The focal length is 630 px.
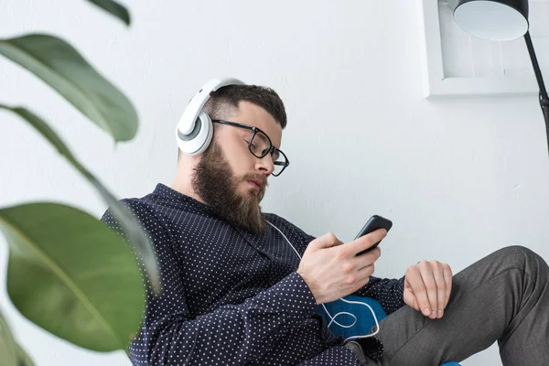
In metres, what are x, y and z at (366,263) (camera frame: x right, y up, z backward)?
(0.16, -0.14, -1.08)

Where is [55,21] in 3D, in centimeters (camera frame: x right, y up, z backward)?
(-53, 39, -152)

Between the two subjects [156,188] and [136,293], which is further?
[156,188]

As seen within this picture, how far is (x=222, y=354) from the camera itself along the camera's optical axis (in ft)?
3.27

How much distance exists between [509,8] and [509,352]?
854 mm

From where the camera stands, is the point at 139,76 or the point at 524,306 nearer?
the point at 524,306

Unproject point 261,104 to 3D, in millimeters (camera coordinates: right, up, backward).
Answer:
(-30, 179, -1427)

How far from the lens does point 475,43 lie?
71.8 inches

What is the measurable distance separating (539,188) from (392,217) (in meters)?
0.48

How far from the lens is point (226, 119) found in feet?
4.57

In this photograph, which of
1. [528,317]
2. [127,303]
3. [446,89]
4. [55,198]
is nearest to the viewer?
[127,303]

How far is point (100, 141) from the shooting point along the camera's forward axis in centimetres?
150

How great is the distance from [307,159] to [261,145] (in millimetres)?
288

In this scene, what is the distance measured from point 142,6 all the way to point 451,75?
0.88 m

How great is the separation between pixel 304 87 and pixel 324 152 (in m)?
0.18

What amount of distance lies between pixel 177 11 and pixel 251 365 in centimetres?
95

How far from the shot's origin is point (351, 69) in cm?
174

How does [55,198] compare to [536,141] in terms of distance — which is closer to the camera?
[55,198]

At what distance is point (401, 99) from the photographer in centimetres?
176

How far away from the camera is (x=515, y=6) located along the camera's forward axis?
151 centimetres

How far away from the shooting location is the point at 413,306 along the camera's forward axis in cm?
126

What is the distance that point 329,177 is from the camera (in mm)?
1668

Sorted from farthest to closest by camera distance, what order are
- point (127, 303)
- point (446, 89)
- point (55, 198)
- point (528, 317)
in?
point (446, 89)
point (55, 198)
point (528, 317)
point (127, 303)
